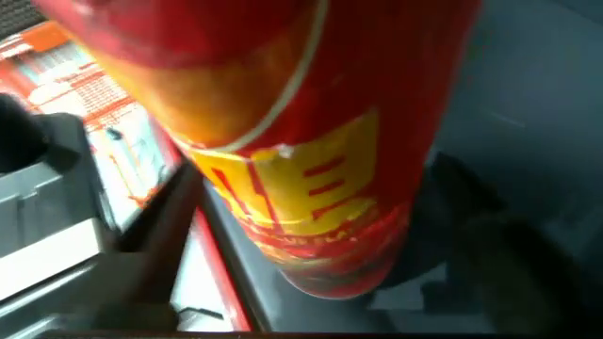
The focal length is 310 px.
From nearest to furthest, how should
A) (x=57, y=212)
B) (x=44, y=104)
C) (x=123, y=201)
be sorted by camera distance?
(x=57, y=212), (x=44, y=104), (x=123, y=201)

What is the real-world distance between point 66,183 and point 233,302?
14.30 inches

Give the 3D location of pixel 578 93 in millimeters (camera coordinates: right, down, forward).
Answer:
(173, -47, 192)

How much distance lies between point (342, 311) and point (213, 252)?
0.261 feet

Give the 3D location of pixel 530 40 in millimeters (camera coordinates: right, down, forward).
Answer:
(165, -92, 220)

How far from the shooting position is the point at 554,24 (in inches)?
8.79

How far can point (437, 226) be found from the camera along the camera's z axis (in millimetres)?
167

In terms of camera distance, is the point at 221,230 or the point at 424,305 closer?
the point at 424,305

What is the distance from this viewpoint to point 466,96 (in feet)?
0.681

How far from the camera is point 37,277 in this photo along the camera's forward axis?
332 mm

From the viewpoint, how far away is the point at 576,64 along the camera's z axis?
202 millimetres

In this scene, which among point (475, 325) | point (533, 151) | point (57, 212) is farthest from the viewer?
point (57, 212)

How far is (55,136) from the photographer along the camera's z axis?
1.411 ft

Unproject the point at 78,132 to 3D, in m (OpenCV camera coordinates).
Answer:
(-0.323, -0.052, 0.445)

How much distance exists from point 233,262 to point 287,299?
0.039m

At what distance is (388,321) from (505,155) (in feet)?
0.387

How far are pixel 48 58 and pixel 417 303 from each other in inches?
34.21

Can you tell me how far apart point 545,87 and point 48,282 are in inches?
19.19

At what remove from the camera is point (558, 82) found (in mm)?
198

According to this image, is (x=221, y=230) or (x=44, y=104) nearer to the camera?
(x=221, y=230)

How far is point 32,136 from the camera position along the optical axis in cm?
39.4

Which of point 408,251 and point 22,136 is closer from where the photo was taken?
point 408,251

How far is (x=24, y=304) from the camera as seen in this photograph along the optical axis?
0.322 m
